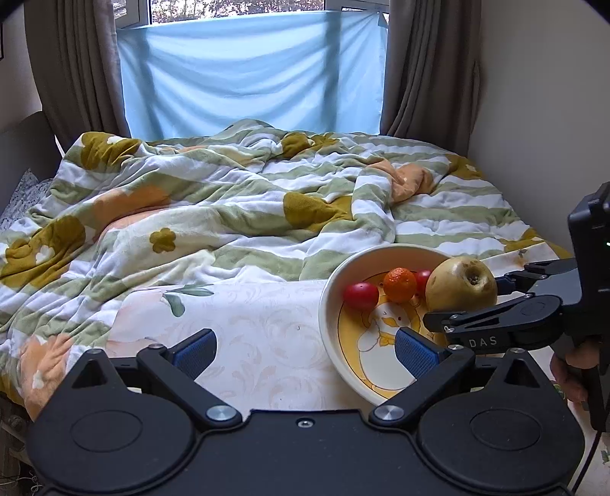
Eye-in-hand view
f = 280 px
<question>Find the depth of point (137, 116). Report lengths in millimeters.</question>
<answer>About 1112mm from the camera.</answer>
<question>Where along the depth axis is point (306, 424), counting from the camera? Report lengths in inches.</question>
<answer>It's about 2.4in away.</answer>
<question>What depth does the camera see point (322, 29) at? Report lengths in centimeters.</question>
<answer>Roughly 96.4cm from the viewpoint.</answer>
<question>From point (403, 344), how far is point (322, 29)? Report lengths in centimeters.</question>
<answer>roughly 139.8cm</answer>
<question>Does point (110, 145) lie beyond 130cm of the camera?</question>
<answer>no</answer>
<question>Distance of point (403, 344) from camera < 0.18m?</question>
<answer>yes</answer>
